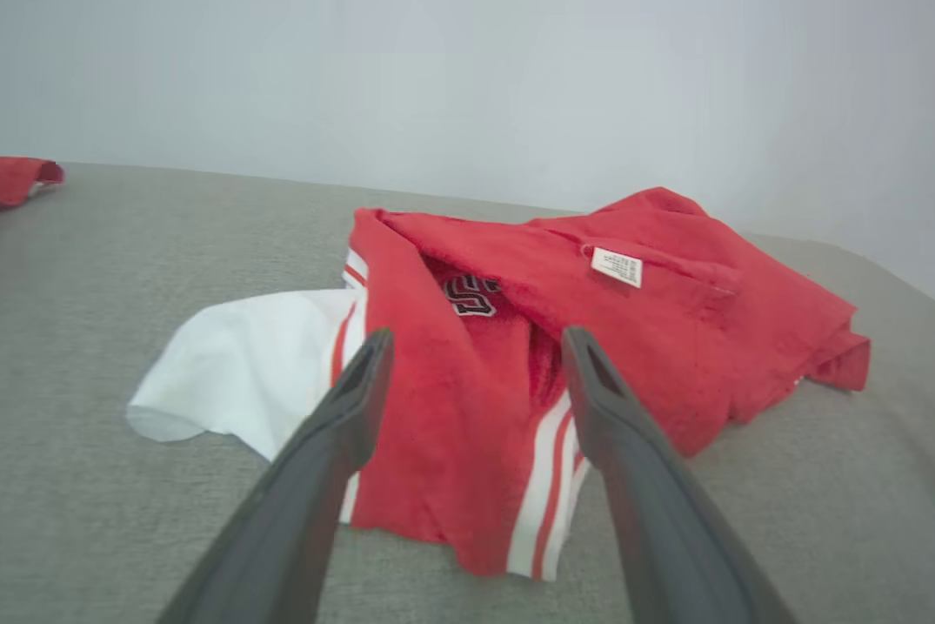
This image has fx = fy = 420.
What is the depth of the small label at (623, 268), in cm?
22.6
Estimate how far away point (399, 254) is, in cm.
21.7
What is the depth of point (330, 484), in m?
0.073
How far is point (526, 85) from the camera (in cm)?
53.9
